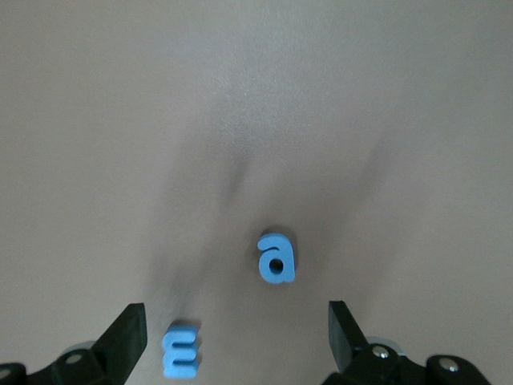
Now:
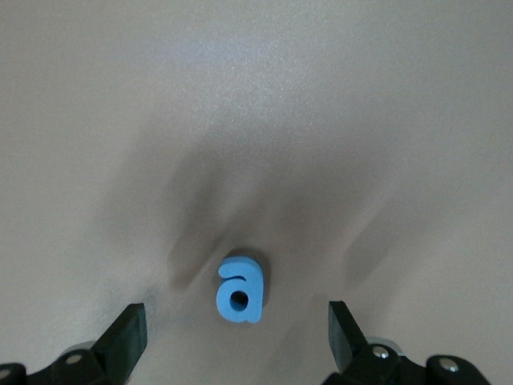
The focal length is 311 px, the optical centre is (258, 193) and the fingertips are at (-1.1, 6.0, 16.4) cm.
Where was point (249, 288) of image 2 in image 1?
[283, 256]
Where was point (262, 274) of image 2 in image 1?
[291, 244]
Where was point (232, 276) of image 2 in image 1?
[269, 247]
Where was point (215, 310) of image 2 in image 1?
[258, 275]
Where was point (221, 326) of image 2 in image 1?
[265, 288]
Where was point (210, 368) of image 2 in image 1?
[260, 323]
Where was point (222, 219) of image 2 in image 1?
[255, 205]
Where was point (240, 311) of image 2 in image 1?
[278, 274]
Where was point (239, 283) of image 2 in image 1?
[274, 253]
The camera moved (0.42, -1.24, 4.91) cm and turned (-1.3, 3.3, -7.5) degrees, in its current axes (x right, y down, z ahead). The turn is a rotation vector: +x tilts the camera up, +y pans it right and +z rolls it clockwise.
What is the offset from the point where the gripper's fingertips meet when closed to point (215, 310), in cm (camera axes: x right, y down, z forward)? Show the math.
Match in image 1: (258, 275)
Lens distortion: small
Corrected for the turn = (258, 275) rotated by (1.3, -3.3, 7.5) degrees = (230, 266)
Parallax in y = 266 - 310 = -44 px
Pixels from centre = 266 - 193 = 73 px
Depth = (focal length * move down - pixels from centre * move ahead) / parallax = (311 * (-1.24) - 73 * 4.91) / (-44) = (-385.64 - 358.43) / (-44) = -744.07 / (-44) = 16.9 cm
Right of the camera = (x - centre x) * depth / focal length = (215 - 258) * 16.9 / 311 = -2.3 cm
Down from the camera = (y - centre y) * depth / focal length = (310 - 193) * 16.9 / 311 = 6.4 cm
Offset = (right, down, depth) - fingertips = (-2.3, 6.4, 16.9) - (-1.1, 6.0, 16.4) = (-1.2, 0.4, 0.5) cm
Between the fingers? yes
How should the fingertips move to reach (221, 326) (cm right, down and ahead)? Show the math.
Match in image 1: (265, 288)
Lens distortion: small
Corrected for the turn = (265, 288) rotated by (1.3, -3.3, 7.5) degrees = (235, 279)
Parallax in y = 279 - 326 = -47 px
Pixels from centre = 279 - 193 = 86 px
Depth = (focal length * move down - pixels from centre * move ahead) / parallax = (311 * (-1.24) - 86 * 4.91) / (-47) = (-385.64 - 422.26) / (-47) = -807.9 / (-47) = 17.2 cm
Right of the camera = (x - centre x) * depth / focal length = (221 - 258) * 17.2 / 311 = -2.0 cm
Down from the camera = (y - centre y) * depth / focal length = (326 - 193) * 17.2 / 311 = 7.4 cm
Offset = (right, down, depth) - fingertips = (-2.0, 7.4, 17.2) - (-1.1, 6.0, 16.4) = (-0.9, 1.4, 0.8) cm
Between the fingers? maybe
